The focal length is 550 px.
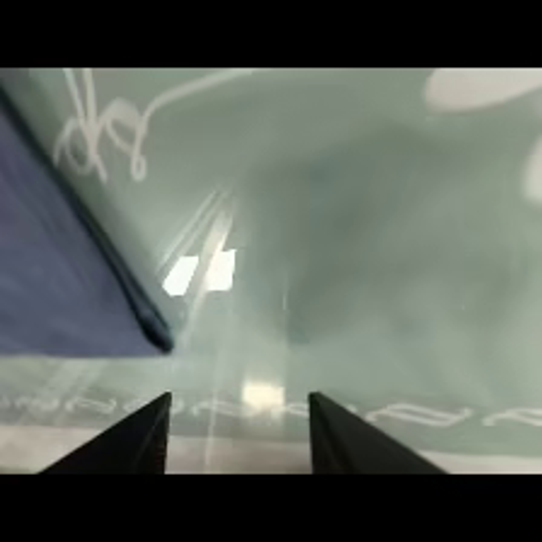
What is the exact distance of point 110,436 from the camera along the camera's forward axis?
0.153 meters

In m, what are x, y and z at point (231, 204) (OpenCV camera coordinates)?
(-0.001, -0.030, 0.171)

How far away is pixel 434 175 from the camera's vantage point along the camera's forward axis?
14.3cm

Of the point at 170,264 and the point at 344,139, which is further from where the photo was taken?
the point at 170,264

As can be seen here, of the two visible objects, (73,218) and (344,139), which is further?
(73,218)

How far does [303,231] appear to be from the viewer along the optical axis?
0.169 m

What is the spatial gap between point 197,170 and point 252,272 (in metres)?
0.040

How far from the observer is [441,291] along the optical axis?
16.8 cm

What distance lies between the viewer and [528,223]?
0.144 metres

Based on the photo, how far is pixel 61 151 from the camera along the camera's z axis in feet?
0.586

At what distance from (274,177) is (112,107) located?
51mm

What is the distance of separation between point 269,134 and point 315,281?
0.173 ft

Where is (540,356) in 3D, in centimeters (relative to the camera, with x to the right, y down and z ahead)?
(9.5, 1.7, 17.3)

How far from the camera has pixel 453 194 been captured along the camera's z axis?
145 millimetres

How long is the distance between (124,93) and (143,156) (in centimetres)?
2.0

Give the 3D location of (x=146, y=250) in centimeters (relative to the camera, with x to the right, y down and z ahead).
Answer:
(-3.2, -1.8, 19.8)

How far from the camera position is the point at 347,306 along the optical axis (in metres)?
0.184

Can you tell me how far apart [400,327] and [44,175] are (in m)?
0.130

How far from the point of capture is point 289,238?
17.2 cm
